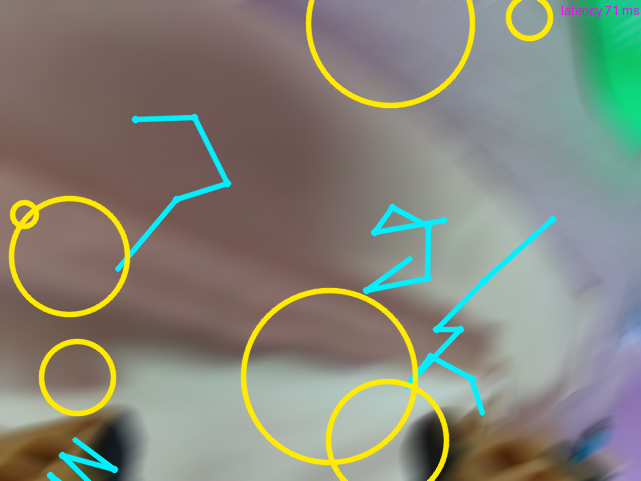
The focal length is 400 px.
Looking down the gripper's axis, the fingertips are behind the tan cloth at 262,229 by 50 mm.
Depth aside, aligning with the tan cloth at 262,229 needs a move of 4 mm to the left and 32 mm up.
